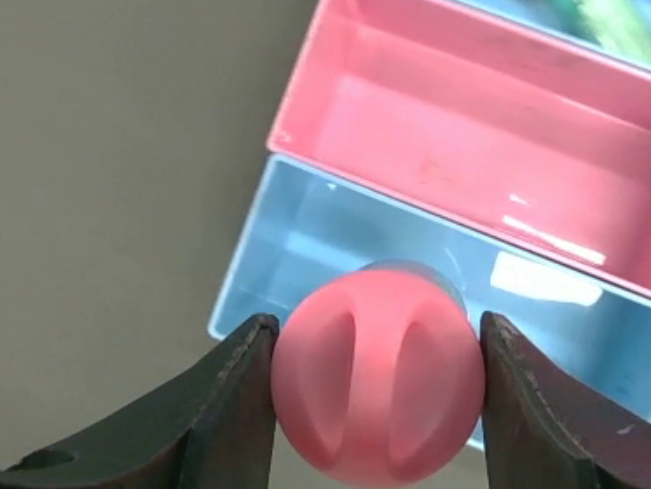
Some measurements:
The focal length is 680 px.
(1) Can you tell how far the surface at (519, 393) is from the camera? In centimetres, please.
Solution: 10.0
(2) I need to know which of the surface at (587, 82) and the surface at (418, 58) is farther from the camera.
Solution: surface at (418, 58)
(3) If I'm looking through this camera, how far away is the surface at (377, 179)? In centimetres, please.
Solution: 31.8
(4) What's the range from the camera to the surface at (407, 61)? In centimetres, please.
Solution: 31.4
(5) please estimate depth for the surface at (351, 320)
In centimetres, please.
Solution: 12.6
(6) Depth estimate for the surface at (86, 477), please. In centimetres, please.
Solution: 6.7
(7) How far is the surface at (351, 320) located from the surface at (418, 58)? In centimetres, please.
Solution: 21.6
